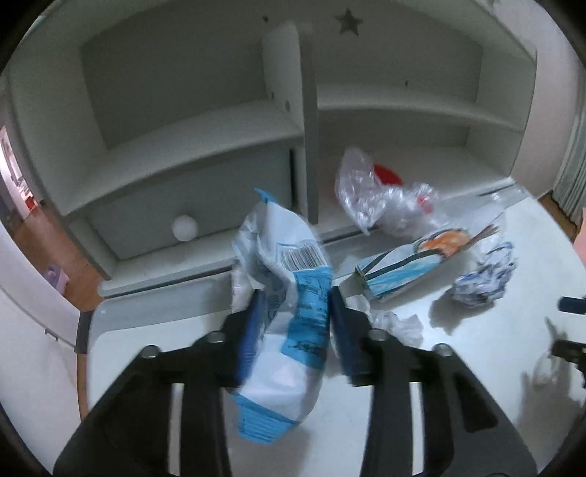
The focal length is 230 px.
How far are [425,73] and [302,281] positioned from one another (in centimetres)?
40.8

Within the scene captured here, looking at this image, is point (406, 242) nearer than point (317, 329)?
No

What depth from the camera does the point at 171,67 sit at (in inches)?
6.99

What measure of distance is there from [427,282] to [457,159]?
1.095 feet

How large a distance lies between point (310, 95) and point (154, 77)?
20.5cm

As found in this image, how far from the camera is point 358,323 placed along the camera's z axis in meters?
0.088

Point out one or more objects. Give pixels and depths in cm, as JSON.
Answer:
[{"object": "flattened carton", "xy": [410, 264], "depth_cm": 15.0}]

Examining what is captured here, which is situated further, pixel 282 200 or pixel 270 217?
pixel 282 200

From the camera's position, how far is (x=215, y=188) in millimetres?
184

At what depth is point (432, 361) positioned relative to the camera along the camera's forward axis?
61 mm

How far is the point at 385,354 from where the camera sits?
0.214 feet

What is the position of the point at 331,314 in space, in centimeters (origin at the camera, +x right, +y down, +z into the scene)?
(1.8, 3.6, 10.4)

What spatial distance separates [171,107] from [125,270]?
20.4 centimetres

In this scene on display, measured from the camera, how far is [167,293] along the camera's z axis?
7.39 inches

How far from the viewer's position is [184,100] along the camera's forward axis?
214 millimetres

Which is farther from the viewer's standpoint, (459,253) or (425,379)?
(459,253)

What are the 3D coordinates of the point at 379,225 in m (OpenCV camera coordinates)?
(0.078, -0.013, 0.195)

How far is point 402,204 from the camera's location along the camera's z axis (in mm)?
184
